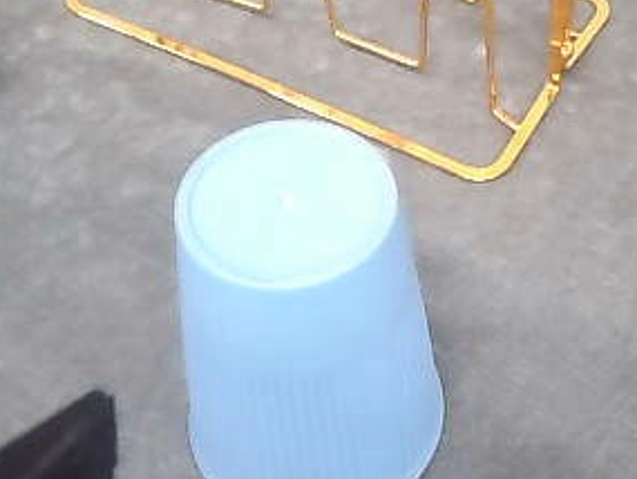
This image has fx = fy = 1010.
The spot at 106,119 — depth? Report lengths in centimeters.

Maybe 42.9 centimeters.

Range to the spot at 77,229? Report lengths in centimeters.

39.3 centimeters from the camera.

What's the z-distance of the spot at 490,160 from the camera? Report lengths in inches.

Approximately 15.7 inches.

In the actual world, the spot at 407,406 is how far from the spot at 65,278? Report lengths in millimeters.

I'd say 147 millimeters.

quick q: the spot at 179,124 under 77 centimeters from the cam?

Yes

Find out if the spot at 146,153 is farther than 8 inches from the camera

Yes

